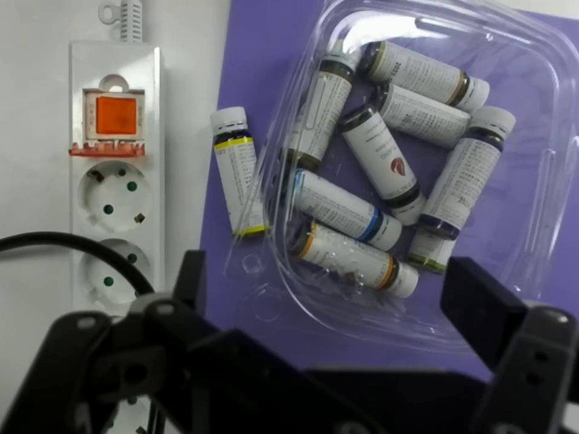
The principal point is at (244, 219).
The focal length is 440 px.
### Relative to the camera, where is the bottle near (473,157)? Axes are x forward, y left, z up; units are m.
(0.250, -0.130, 0.035)

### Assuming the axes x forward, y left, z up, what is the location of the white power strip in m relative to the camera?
(0.243, 0.070, 0.068)

